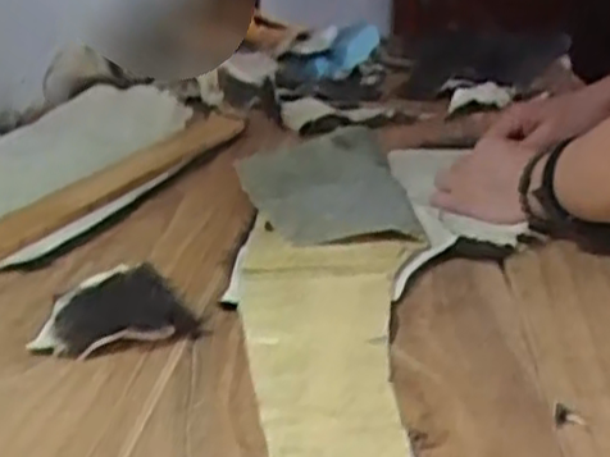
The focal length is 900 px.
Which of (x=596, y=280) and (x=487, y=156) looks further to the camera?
(x=487, y=156)

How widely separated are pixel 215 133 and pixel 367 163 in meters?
0.282

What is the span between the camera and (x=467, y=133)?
1059mm

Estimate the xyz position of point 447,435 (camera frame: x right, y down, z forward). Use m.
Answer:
(0.076, 0.111, 0.475)

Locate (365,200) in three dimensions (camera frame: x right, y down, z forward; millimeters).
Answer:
(54, -25, 789)

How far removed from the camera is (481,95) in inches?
49.33

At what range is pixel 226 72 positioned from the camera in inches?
48.58

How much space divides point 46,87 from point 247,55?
32.0cm

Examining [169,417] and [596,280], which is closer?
[169,417]

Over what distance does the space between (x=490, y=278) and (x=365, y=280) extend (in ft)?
0.313

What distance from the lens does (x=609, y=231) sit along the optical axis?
66.6 centimetres

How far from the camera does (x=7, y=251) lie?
740 millimetres

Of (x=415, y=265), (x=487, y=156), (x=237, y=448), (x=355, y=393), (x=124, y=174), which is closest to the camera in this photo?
(x=237, y=448)

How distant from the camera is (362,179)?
0.840 meters

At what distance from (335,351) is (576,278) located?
0.210m

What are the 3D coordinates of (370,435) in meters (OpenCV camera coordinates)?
(0.035, 0.110, 0.474)

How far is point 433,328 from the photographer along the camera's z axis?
59.4 centimetres

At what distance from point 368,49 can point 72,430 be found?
39.34 inches

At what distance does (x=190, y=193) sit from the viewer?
886 mm

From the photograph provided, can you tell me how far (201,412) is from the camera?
0.514 meters

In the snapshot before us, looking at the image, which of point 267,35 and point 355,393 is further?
point 267,35

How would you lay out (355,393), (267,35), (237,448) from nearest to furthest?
1. (237,448)
2. (355,393)
3. (267,35)

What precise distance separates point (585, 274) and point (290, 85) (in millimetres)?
692
